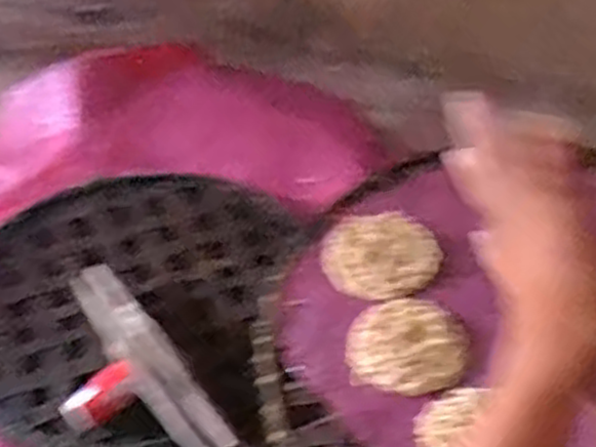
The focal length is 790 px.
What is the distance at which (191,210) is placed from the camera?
895mm

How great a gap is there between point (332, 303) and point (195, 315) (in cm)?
28.1

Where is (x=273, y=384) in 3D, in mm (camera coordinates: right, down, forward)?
(-16, 109, 523)

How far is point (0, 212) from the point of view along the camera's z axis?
0.95 m

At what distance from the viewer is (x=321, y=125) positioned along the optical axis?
3.399 ft

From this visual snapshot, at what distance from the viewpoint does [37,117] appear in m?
1.06

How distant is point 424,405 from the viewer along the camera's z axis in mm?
507

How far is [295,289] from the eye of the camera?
1.944ft

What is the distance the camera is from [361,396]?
518 millimetres

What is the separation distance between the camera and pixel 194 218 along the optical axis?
88.9cm

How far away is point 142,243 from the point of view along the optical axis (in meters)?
0.88

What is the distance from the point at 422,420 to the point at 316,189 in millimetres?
484

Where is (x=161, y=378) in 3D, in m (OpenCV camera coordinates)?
(-0.115, 0.136, 0.685)

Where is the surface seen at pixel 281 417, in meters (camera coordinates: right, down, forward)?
(-0.011, 0.128, 0.510)

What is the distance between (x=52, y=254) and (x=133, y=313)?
191 mm
